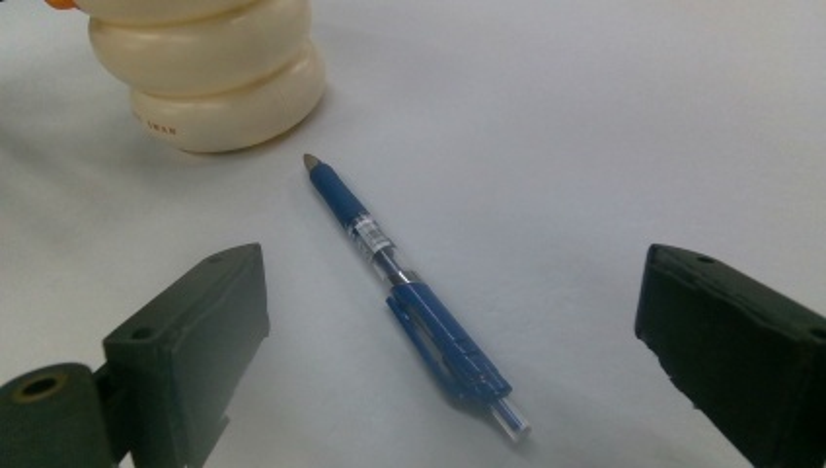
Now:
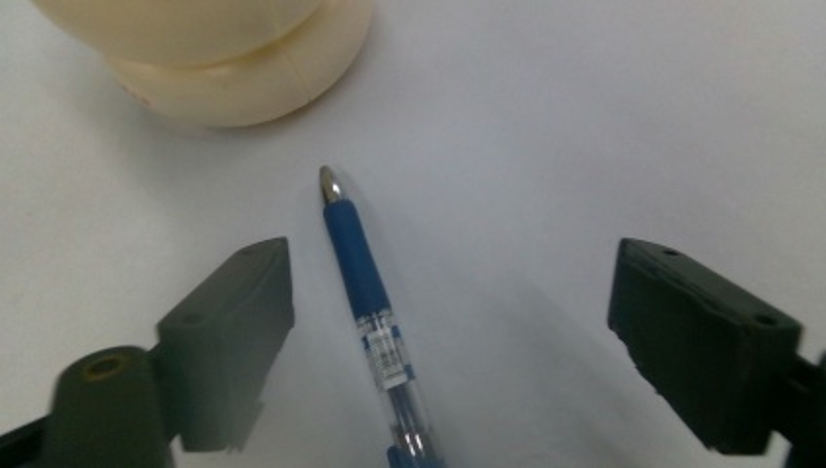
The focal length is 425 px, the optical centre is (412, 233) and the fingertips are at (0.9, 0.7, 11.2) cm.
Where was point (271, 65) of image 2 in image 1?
[262, 94]
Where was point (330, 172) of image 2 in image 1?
[312, 156]
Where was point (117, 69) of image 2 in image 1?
[136, 101]
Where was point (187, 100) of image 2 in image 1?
[195, 123]
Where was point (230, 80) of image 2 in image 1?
[230, 106]
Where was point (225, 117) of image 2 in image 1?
[223, 137]
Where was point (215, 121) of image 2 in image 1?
[212, 143]
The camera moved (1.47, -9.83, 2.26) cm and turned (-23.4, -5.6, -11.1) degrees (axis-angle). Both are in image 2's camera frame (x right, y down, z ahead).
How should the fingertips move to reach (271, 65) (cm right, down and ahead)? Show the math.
In image 1: (262, 94)
Lens distortion: small
With the camera's turn undone = (262, 94) rotated by (23.4, 5.6, 11.1) degrees = (329, -166)
Disparity in y = -166 - 65 = -231 px
Pixels from centre = -166 - 233 = -399 px
Depth = (focal length · move down - pixels from centre · move ahead) / disparity = (425 · (-9.83) - (-399) · 2.26) / (-231) = (-4177.75 - (-901.74)) / (-231) = -3276.01 / (-231) = 14.2 cm
Right of the camera = (x - centre x) · depth / focal length = (271 - 412) · 14.2 / 425 = -4.7 cm
Down from the camera = (y - centre y) · depth / focal length = (65 - 233) · 14.2 / 425 = -5.6 cm
From the fingertips = (right, down, depth) - fingertips = (-4.7, -5.6, 14.2) - (0.9, 0.7, 11.2) = (-5.6, -6.3, 3.0) cm
Is that point where the fingertips would close? no
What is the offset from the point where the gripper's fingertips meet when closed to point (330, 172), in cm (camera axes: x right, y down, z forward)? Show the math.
In image 1: (312, 156)
Lens distortion: small
With the camera's turn undone = (312, 156) rotated by (23.4, 5.6, 11.1) degrees = (379, -64)
Disparity in y = -64 - 172 = -236 px
Pixels from centre = -64 - 233 = -297 px
Depth = (focal length · move down - pixels from centre · move ahead) / disparity = (425 · (-9.83) - (-297) · 2.26) / (-236) = (-4177.75 - (-671.22)) / (-236) = -3506.53 / (-236) = 14.9 cm
Right of the camera = (x - centre x) · depth / focal length = (330 - 412) · 14.9 / 425 = -2.9 cm
Down from the camera = (y - centre y) · depth / focal length = (172 - 233) · 14.9 / 425 = -2.1 cm
From the fingertips = (right, down, depth) - fingertips = (-2.9, -2.1, 14.9) - (0.9, 0.7, 11.2) = (-3.8, -2.8, 3.7) cm
Is that point where the fingertips would close? no
